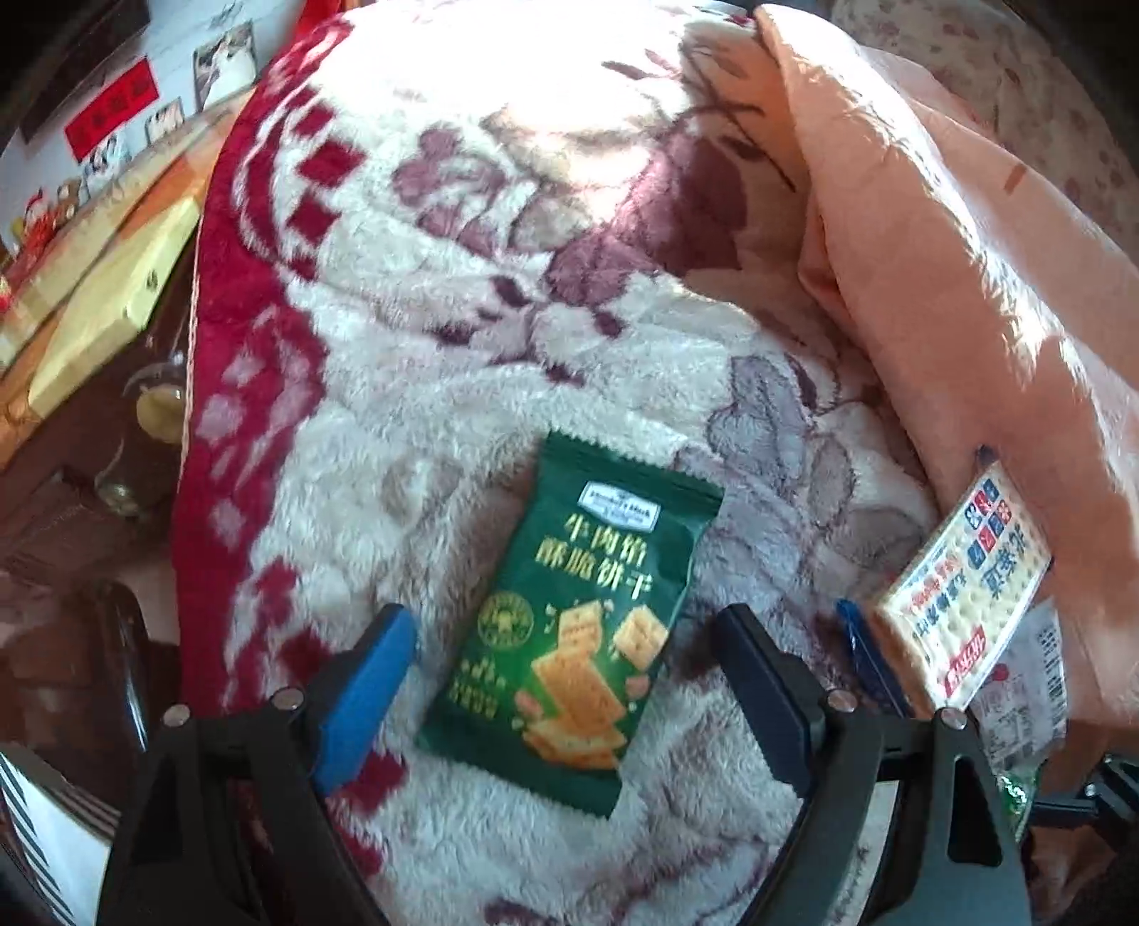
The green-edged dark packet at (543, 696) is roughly 5 cm across.
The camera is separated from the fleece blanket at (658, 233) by 18 cm.
